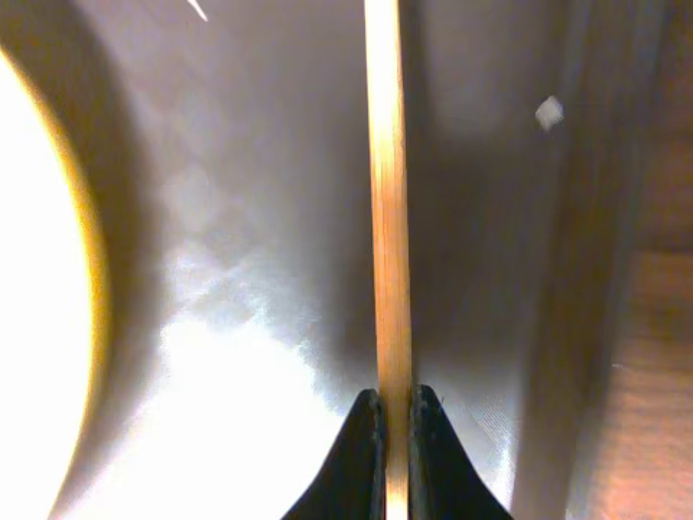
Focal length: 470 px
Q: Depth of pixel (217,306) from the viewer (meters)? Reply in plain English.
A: Pixel (217,306) sits 0.120 m from the camera.
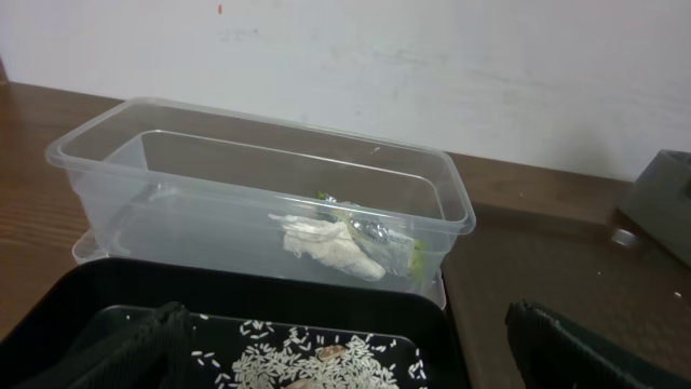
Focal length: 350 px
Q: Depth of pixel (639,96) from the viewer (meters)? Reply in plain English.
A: Pixel (639,96) sits 0.561 m from the camera.
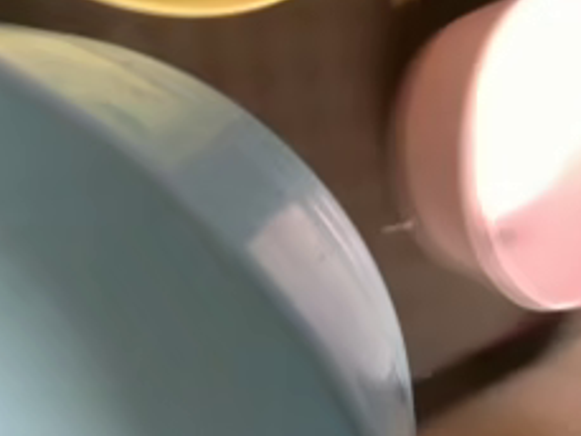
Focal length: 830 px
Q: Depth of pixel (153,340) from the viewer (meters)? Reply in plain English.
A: Pixel (153,340) sits 0.133 m from the camera.
